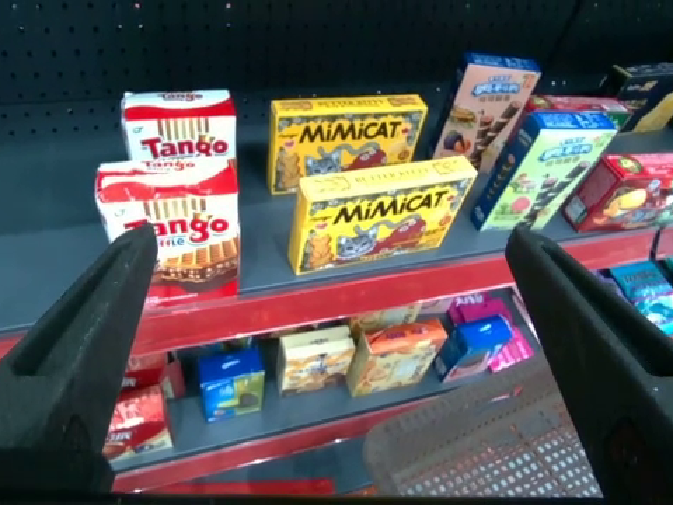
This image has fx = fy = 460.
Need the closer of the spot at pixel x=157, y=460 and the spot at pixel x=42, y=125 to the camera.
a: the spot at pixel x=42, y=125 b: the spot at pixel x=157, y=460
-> a
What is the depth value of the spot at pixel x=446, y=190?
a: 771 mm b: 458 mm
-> b
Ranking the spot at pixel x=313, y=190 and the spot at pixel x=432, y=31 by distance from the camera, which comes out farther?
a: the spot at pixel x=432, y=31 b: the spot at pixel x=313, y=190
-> a
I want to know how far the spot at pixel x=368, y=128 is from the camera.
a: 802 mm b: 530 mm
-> b
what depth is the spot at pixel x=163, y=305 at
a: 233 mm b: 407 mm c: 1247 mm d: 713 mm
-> b
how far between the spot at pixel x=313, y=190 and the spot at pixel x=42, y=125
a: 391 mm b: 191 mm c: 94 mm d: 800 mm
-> a
